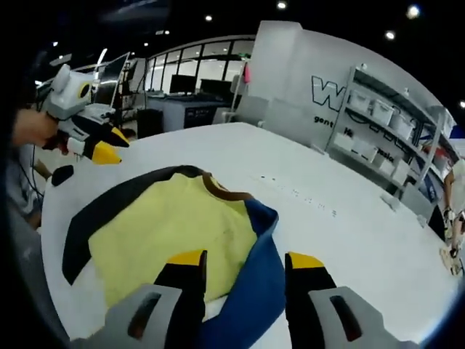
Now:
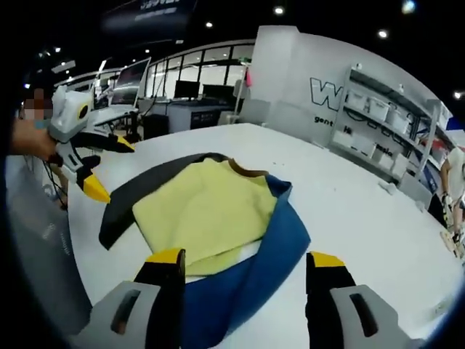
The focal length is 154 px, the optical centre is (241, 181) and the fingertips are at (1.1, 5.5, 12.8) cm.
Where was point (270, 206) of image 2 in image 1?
[243, 252]
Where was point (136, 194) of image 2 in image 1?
[95, 223]
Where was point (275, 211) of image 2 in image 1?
[249, 257]
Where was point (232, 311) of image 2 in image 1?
out of view
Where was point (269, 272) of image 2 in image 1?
[236, 332]
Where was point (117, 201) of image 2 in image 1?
[76, 231]
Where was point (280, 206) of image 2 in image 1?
[259, 246]
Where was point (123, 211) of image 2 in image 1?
[80, 243]
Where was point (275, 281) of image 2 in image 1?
[243, 343]
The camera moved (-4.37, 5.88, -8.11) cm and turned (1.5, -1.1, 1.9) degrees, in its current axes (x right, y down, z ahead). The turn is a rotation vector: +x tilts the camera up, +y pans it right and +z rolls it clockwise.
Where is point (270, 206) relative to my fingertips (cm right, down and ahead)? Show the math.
Match in image 1: (243, 252)
Lens distortion: small
Without the rotation = (243, 252) rotated by (-1.5, 1.1, -1.9) degrees = (248, 257)
Disparity in y = 257 - 206 = 51 px
Pixels from centre = 257 - 181 = 76 px
Depth = (focal length * move down - pixels from centre * move ahead) / disparity = (154 * 5.88 - 76 * (-8.11)) / 51 = (905.52 - (-616.36)) / 51 = 1521.88 / 51 = 29.8 cm
Right of the camera: about 5.8 cm
Down from the camera: about 4.9 cm
Offset = (right, down, depth) - fingertips = (5.8, 4.9, 29.8) - (1.1, 5.5, 12.8) = (4.7, -0.6, 17.0) cm
Between the fingers? no
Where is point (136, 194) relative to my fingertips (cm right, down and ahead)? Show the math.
Match in image 1: (95, 223)
Lens distortion: too large to triangulate
Estimated depth: about 24.9 cm
Right of the camera: about -20.4 cm
Down from the camera: about 2.4 cm
Offset = (right, down, depth) - fingertips = (-20.4, 2.4, 24.9) - (1.1, 5.5, 12.8) = (-21.5, -3.1, 12.1) cm
Between the fingers? no
